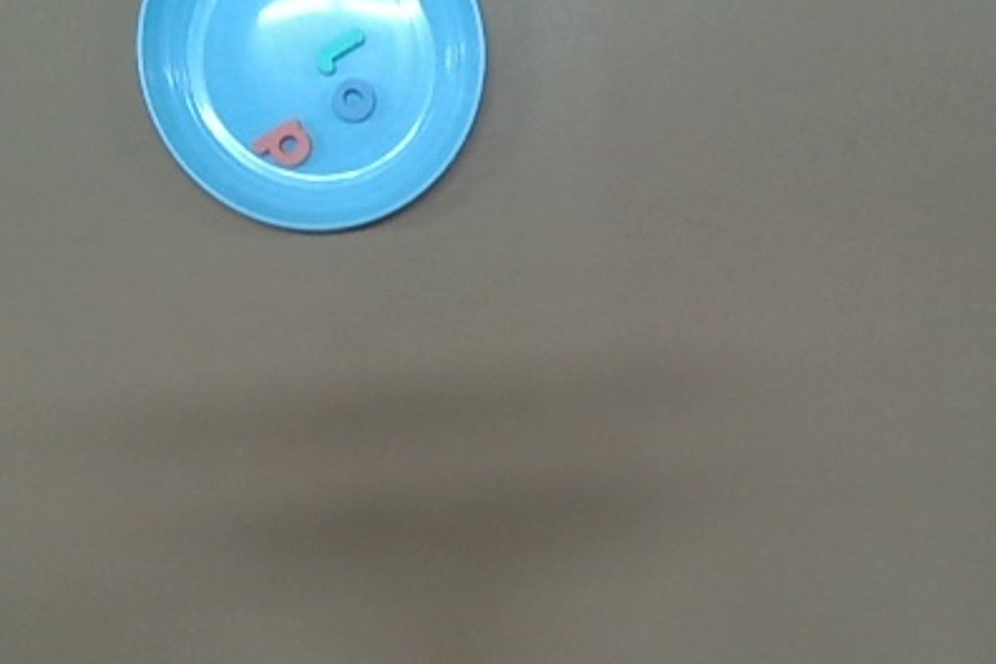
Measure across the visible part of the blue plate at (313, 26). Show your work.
True size ≈ 19.7 cm
Opposite edges: (139, 51), (484, 51)
Size in pixels = 484 - 139 = 345 px
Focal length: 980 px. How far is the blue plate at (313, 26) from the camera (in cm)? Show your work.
Depth = focal length · true size / size in pixels = 980 · 19.7 / 345 = 56.0 cm
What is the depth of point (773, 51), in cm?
58.7
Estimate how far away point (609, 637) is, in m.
0.663
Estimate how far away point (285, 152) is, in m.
0.582
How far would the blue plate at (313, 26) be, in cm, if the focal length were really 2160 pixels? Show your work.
Depth = focal length · true size / size in pixels = 2160 · 19.7 / 345 = 123.3 cm
